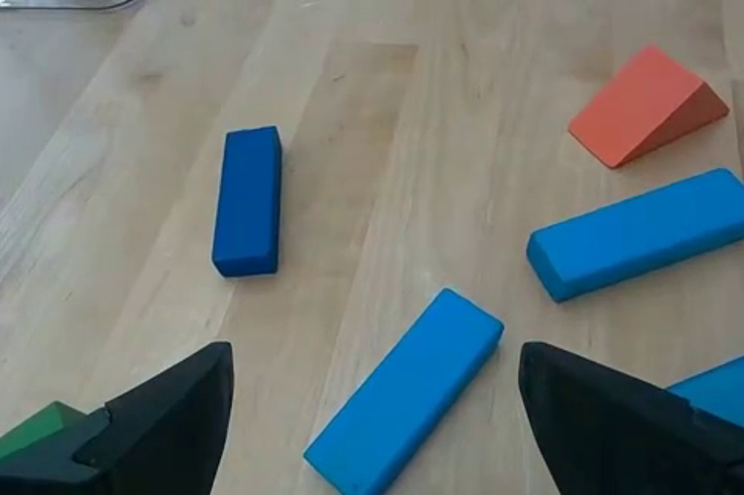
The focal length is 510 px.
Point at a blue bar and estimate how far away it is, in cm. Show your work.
Position in the image: (405, 399)
Endpoints: (333, 486), (475, 306)
Size in pixels = sqrt((475 - 333)^2 + (486 - 306)^2) = 229 px
Physical size: about 7.5 cm
Distance = focal length * physical size / size in pixels = 510 * 7.5 / 229 = 16.7 cm
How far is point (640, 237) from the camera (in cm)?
17.5
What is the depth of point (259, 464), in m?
0.173
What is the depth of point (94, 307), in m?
0.217
